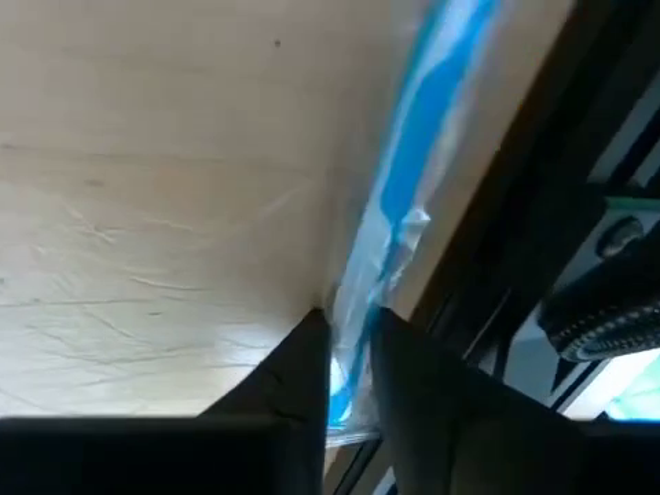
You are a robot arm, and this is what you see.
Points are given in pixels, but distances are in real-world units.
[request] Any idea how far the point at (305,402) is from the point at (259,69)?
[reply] Estimated: 4.7 cm.
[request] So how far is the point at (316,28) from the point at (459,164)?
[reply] Roughly 4.2 cm in a straight line.
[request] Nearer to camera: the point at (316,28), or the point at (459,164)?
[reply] It's the point at (316,28).
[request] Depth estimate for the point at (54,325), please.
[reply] I'd estimate 7.3 cm.
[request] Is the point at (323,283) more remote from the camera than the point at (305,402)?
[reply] yes
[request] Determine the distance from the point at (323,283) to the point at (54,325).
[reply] Somewhere around 5.0 cm.
